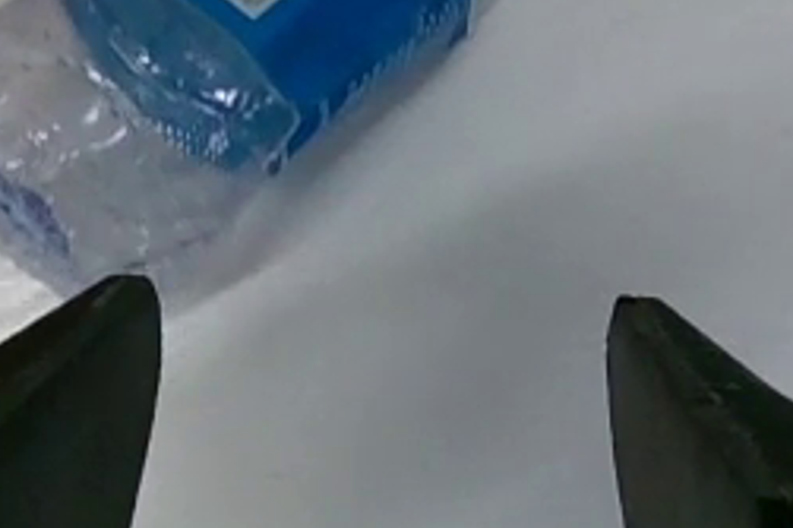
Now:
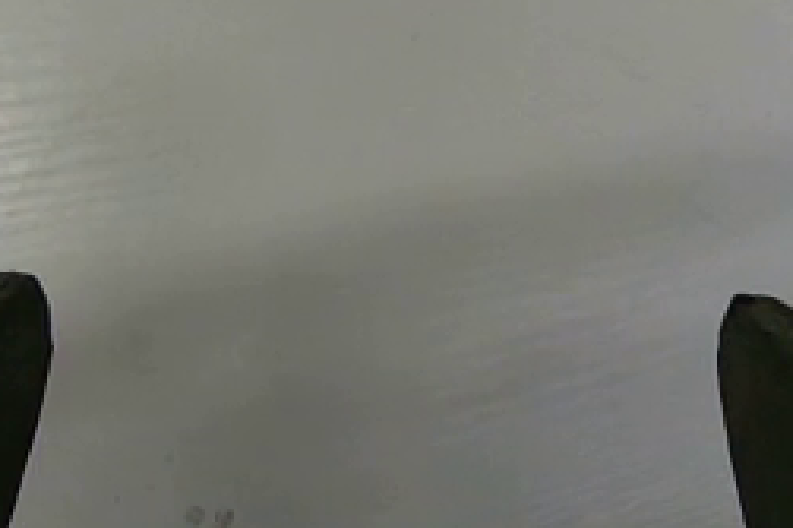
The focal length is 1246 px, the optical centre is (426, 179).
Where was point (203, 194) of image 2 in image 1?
out of view
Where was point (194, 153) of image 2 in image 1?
out of view
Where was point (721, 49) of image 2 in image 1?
[357, 422]
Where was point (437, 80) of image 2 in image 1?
out of view
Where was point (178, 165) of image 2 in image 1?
out of view
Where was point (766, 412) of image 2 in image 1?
on the gripper
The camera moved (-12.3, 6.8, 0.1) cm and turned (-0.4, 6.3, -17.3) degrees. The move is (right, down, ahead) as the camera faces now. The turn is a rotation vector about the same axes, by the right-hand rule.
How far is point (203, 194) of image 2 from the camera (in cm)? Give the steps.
Match in image 1: out of view, so can't triangulate
Depth ≈ 23.5 cm
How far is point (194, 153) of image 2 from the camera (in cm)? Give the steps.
Match in image 1: out of view, so can't triangulate
Depth ≈ 23.5 cm
